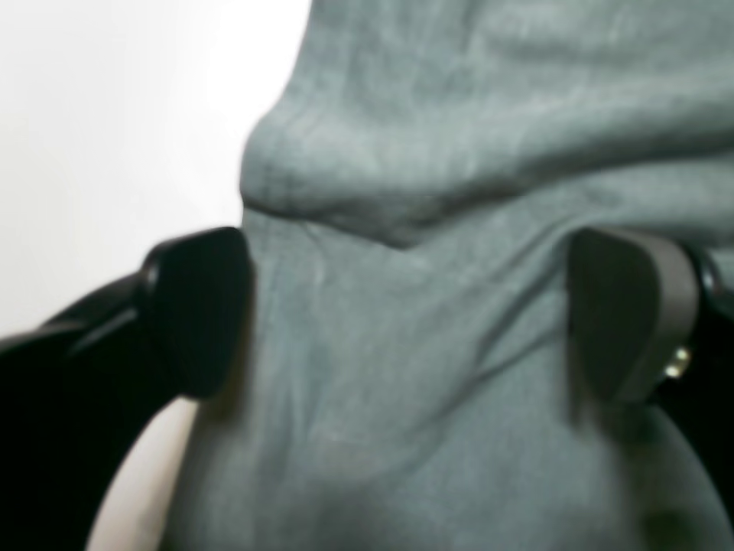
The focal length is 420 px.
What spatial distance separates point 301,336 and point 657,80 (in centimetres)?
10.2

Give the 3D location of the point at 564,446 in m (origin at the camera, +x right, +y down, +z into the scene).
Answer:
(0.044, 0.038, 0.088)

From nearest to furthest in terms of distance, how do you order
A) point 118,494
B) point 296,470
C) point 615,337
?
point 615,337, point 296,470, point 118,494

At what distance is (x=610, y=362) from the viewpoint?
7.2 centimetres

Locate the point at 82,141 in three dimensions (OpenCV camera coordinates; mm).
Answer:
(-85, -40, 135)

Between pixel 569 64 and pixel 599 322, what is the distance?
0.200 feet

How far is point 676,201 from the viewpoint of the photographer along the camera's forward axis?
85 millimetres

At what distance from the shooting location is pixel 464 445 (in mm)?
94

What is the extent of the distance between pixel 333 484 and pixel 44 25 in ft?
0.517

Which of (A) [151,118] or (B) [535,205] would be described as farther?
(A) [151,118]

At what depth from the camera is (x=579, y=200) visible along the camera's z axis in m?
0.091

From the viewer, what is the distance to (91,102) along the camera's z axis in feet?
0.437

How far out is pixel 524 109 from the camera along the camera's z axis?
0.094m

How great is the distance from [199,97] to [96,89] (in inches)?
1.34

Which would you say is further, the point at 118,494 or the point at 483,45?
the point at 118,494

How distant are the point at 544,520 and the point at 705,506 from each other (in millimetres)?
33

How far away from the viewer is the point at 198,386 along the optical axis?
0.085m

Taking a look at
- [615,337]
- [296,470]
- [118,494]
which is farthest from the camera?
[118,494]

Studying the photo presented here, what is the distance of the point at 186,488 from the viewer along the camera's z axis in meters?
0.111

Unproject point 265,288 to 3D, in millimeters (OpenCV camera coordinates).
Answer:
(-24, 3, 105)

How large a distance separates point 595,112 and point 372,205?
55 millimetres

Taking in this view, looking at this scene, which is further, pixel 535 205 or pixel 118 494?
pixel 118 494

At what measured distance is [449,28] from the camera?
0.098m
